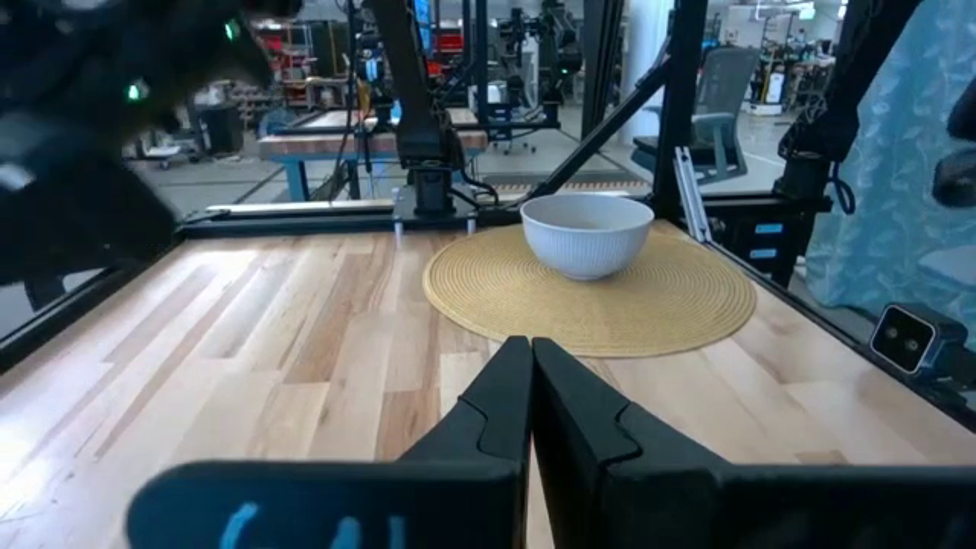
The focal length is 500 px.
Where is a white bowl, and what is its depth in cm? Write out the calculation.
Location: (587, 234)
Edge pixels: (525, 237), (645, 237)
Apparent size = 645 − 525 = 120 px
Actual size ≈ 13.1 cm
Distance = focal length × actual size ÷ apparent size = 500 × 13.1 ÷ 120 = 54.6 cm
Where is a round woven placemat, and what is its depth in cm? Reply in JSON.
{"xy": [671, 311], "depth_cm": 50.7}
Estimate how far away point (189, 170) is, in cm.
390.4
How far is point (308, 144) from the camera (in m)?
1.609
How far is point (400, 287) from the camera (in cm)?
57.1
